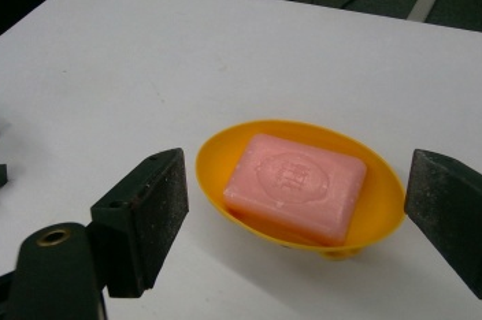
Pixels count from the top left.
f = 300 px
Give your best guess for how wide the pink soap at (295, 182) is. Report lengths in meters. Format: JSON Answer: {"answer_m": 0.072}
